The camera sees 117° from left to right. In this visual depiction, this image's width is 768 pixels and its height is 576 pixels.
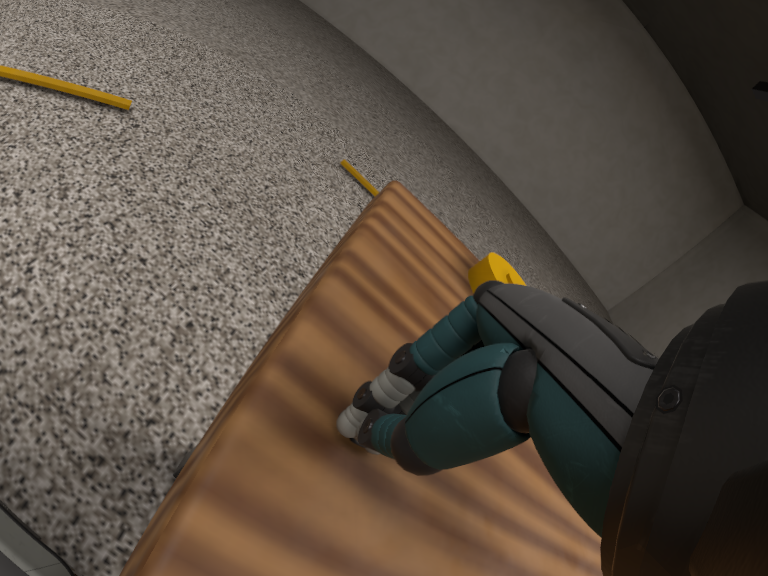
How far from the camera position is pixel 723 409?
0.088 ft

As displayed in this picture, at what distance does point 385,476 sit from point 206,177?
1576mm

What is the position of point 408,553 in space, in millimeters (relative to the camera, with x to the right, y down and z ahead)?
(10, 108, 127)

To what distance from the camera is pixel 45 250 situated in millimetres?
764

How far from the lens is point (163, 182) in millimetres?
1235

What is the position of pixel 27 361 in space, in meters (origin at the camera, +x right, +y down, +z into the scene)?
(-0.848, 0.175, 0.601)

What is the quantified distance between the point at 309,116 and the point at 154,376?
224.7 centimetres

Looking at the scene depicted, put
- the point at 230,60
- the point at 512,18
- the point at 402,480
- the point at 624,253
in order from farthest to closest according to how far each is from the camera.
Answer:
the point at 624,253, the point at 512,18, the point at 230,60, the point at 402,480

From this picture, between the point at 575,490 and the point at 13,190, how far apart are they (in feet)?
4.615

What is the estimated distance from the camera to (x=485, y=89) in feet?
21.196

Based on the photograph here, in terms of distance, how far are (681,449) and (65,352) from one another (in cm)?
106.5

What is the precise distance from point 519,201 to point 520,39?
131.31 inches

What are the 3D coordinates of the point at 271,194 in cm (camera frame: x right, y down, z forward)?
(-52.4, -43.6, 167.2)

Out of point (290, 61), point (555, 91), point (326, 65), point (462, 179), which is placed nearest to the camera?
point (290, 61)

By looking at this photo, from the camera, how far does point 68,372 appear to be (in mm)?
675

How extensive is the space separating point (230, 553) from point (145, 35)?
275.0 centimetres

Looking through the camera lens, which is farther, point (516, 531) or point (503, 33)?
point (503, 33)

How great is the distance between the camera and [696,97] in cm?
507.6

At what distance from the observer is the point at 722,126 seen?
189.94 inches

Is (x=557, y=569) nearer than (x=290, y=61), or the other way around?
(x=557, y=569)

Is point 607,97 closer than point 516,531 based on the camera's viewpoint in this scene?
No

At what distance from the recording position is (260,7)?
3.784m

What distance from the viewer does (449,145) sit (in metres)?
5.585
